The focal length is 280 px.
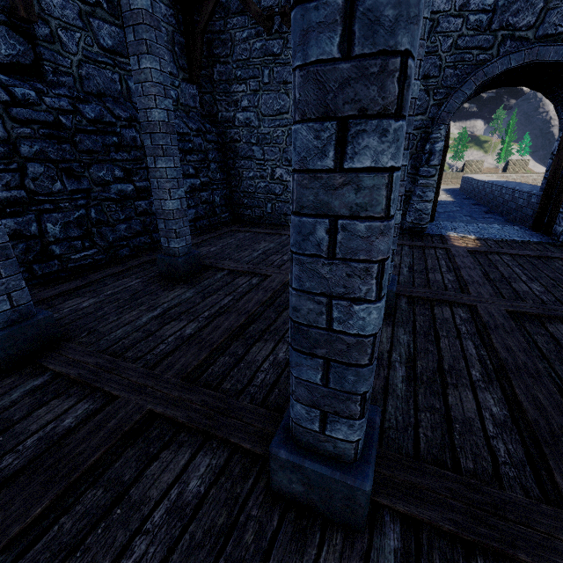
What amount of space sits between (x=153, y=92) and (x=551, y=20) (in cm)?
759

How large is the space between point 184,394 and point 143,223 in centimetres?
508

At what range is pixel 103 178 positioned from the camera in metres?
5.34

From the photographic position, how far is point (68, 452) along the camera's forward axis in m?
1.87

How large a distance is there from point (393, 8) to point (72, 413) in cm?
300

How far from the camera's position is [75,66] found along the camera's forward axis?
505 centimetres

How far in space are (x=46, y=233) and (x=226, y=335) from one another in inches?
150

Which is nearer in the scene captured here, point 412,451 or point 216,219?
point 412,451

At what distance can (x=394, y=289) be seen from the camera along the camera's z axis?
11.2 ft

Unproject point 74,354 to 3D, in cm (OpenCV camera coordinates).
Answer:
(-209, 74, 285)

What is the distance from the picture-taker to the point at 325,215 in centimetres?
101

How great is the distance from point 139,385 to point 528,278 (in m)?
5.88

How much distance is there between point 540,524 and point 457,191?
22.0m

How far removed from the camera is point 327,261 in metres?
1.06

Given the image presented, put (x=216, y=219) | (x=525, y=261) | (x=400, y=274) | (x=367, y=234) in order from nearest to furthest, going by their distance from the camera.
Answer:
(x=367, y=234)
(x=400, y=274)
(x=525, y=261)
(x=216, y=219)

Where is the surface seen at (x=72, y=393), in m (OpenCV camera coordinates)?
(-1.78, 0.96, 2.40)

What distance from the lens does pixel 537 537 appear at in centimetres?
142

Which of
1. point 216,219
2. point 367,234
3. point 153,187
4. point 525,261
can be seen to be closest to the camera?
point 367,234

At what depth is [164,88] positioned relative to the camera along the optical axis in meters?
3.94

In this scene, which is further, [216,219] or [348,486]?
[216,219]

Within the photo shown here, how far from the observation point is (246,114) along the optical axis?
8.38m

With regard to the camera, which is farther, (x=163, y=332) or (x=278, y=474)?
(x=163, y=332)

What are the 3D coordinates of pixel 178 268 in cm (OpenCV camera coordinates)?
(-172, -21, 468)
